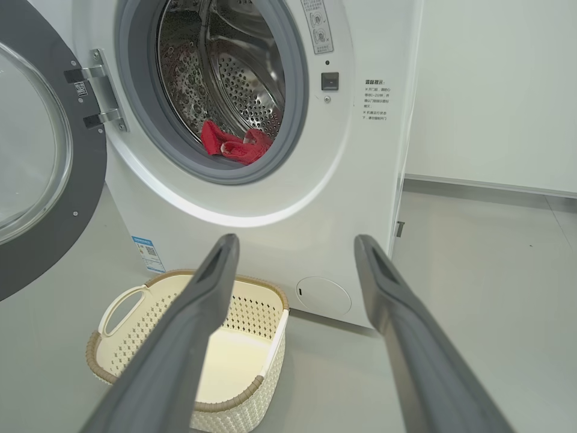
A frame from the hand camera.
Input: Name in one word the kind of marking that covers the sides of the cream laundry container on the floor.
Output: Holes
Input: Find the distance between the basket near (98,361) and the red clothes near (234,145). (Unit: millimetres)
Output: 414 mm
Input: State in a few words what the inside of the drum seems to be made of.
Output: Shiny perforated metal
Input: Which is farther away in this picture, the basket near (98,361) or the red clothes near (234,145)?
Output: the red clothes
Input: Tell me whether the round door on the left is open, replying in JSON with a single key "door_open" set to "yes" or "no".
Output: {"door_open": "yes"}
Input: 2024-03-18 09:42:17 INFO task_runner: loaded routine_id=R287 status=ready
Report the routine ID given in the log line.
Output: The routine ID is R287.
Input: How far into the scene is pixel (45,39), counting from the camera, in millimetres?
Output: 408 mm
